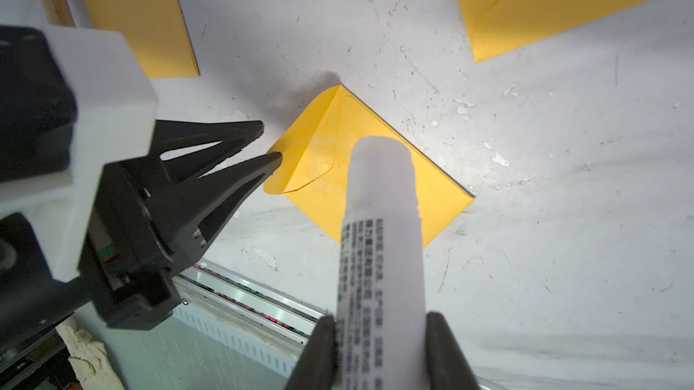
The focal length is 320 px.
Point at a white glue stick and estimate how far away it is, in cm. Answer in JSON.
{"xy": [381, 386], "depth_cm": 6.9}
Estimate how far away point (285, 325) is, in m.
0.353
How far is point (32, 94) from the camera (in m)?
0.080
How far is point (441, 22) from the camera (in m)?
0.173
